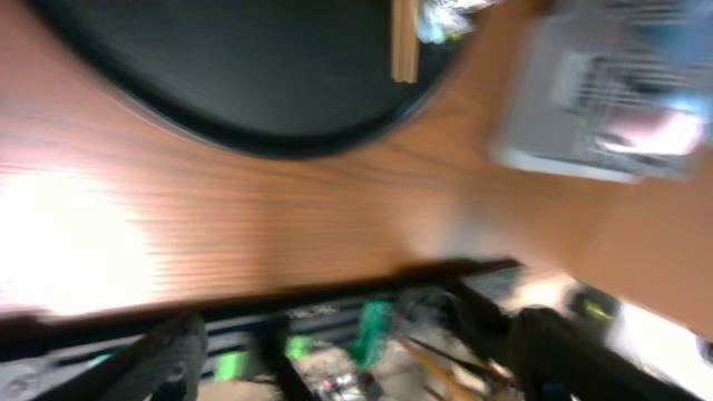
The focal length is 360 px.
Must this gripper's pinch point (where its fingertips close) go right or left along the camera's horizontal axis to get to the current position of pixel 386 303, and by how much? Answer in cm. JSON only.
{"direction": "right", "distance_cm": 3.1}

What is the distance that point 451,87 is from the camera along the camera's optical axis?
0.38m

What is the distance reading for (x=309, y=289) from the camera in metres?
0.35

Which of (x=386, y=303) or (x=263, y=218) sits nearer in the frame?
(x=263, y=218)

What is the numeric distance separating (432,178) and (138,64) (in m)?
0.30

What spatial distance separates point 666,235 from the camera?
28.80 inches

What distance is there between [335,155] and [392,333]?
0.764 ft

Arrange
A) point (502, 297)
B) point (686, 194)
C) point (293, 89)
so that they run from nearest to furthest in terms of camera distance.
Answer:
point (293, 89)
point (502, 297)
point (686, 194)

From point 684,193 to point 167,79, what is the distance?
91.2 cm

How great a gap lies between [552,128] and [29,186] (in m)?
0.45

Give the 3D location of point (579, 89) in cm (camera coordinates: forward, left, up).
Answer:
(38.4, -23.6, 11.9)

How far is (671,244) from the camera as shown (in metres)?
0.72

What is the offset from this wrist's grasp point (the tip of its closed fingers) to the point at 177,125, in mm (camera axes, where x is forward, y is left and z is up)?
(125, 110, 80)

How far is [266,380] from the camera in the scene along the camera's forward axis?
1.063 feet

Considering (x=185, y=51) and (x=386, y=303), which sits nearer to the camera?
(x=185, y=51)

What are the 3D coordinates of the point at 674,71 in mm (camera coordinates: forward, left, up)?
(531, -468, 191)

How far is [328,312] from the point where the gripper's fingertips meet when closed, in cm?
26.9

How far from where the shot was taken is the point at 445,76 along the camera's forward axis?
0.34 m

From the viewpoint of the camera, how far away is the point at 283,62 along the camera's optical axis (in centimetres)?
25.8

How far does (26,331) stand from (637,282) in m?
0.97

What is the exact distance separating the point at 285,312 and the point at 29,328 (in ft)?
0.56

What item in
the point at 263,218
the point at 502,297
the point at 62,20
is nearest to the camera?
the point at 62,20

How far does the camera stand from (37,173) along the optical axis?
0.20 meters

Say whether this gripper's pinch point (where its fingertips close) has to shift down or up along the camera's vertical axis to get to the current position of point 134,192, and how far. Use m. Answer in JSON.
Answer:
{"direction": "up", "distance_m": 0.039}

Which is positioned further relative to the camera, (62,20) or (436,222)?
(436,222)

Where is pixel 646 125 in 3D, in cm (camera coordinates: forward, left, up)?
(48.4, -38.9, 10.2)

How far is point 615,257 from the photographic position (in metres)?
0.80
